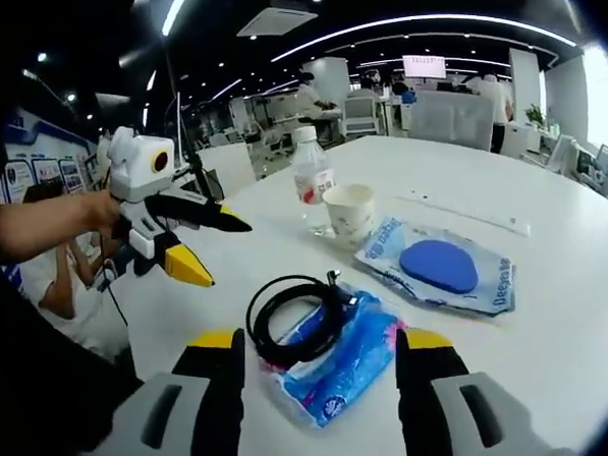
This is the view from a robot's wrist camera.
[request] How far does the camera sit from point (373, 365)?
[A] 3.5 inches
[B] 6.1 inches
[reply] [B]
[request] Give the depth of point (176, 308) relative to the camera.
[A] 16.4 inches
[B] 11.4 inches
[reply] [B]
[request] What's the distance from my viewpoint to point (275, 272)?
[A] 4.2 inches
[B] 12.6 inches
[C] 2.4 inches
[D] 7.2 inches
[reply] [B]
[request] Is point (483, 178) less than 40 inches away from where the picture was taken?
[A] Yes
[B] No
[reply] [A]
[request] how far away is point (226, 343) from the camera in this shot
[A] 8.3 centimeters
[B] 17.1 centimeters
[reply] [A]
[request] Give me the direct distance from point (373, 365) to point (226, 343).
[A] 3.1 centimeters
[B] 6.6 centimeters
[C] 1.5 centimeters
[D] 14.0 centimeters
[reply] [D]
